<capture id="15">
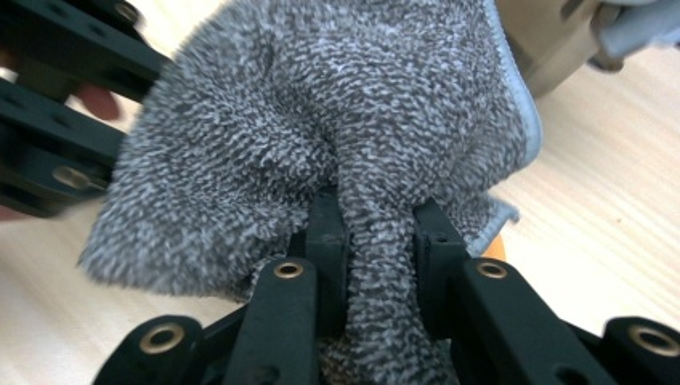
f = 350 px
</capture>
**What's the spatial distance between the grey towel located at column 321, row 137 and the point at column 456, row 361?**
6 cm

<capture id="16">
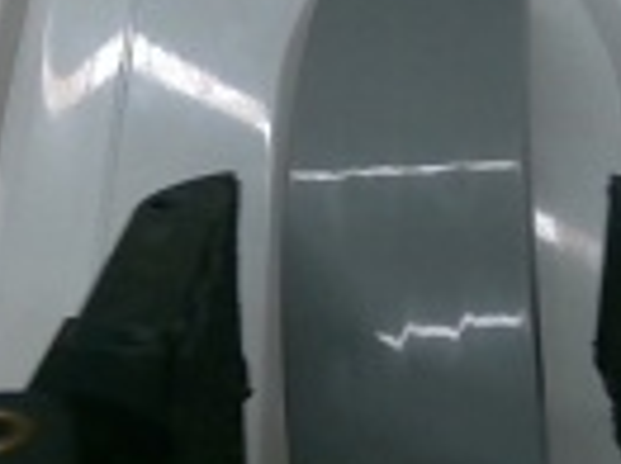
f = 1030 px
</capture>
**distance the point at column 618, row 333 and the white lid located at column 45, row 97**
10 cm

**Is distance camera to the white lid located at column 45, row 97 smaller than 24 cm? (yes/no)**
yes

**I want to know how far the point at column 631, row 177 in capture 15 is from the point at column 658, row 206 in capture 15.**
3 cm

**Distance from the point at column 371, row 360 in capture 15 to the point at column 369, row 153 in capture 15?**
4 cm

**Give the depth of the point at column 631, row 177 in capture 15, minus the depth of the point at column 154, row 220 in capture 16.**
17 cm

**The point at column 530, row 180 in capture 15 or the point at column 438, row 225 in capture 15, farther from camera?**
the point at column 530, row 180 in capture 15

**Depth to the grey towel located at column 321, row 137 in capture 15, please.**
9 cm

